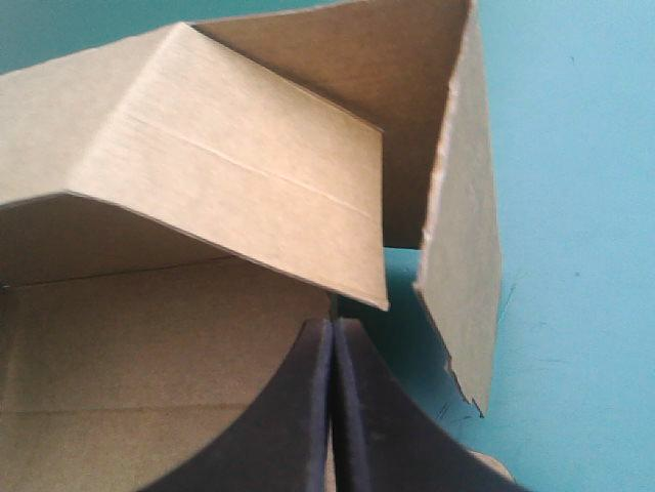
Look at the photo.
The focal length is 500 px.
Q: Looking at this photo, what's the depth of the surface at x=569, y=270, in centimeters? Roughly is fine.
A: 31 centimeters.
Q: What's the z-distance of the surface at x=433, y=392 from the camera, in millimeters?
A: It's about 297 millimeters away.
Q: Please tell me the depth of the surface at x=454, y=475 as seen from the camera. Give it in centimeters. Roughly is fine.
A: 6 centimeters from the camera.
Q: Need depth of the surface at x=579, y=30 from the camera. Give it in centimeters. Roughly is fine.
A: 38 centimeters, roughly.
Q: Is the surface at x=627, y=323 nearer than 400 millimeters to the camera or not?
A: yes
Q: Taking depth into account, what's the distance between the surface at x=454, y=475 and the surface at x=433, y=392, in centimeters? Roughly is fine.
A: Around 25 centimeters.
